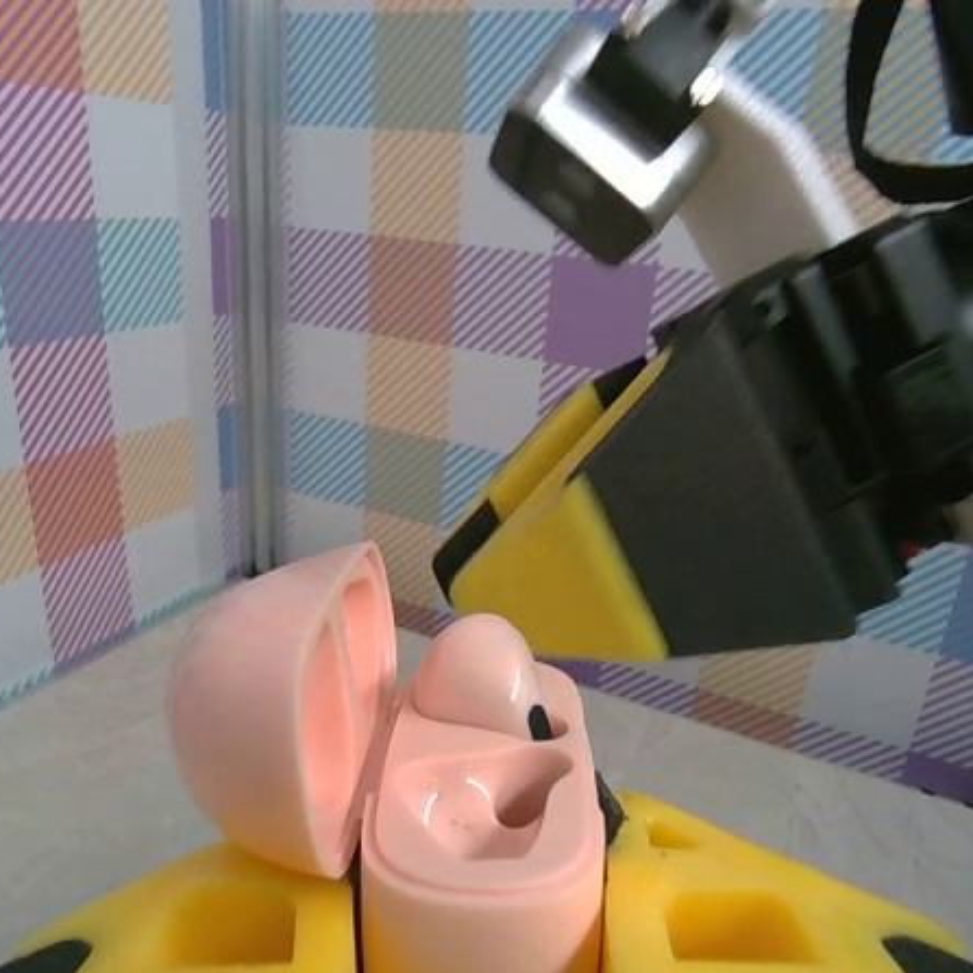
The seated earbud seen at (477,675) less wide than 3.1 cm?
Yep
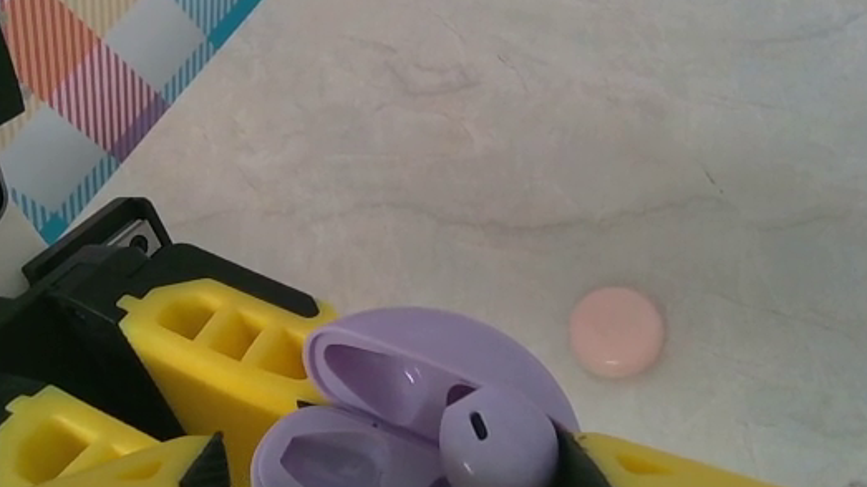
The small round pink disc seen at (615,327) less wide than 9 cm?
Yep
